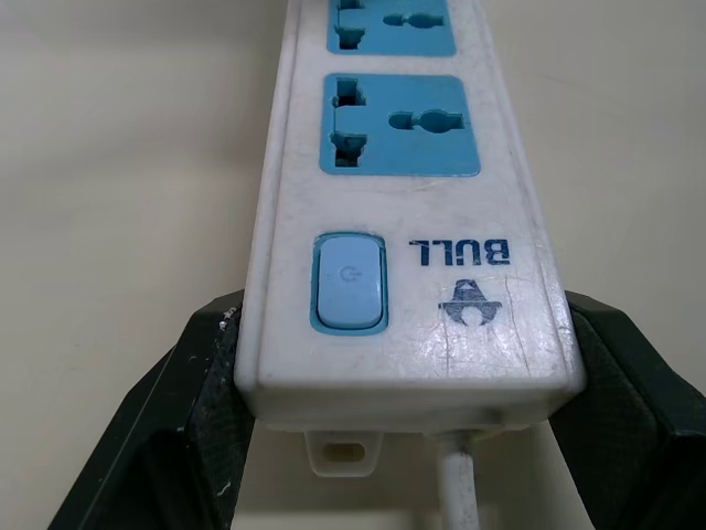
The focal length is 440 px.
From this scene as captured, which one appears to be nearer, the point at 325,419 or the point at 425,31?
the point at 325,419

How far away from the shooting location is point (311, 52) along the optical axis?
0.111 meters

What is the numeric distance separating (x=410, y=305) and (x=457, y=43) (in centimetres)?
7.9

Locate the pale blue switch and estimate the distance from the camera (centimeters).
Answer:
(350, 284), 7.5 centimeters

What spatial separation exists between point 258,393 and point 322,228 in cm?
3.2

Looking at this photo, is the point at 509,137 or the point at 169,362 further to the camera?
the point at 509,137

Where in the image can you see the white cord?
(456, 486)

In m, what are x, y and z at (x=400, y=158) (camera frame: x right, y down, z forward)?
(0.010, -0.023, 0.091)

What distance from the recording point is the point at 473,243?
80 mm

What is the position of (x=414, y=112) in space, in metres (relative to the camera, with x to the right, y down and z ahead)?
(0.014, -0.035, 0.099)

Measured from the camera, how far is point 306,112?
0.100 meters

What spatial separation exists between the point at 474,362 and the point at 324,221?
0.037 metres

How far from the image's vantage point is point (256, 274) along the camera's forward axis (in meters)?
0.078

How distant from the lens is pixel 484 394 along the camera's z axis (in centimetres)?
6.9

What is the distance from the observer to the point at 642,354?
66 millimetres

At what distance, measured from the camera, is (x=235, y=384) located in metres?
0.071

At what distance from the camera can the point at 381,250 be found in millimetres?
79

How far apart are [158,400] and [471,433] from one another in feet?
0.180
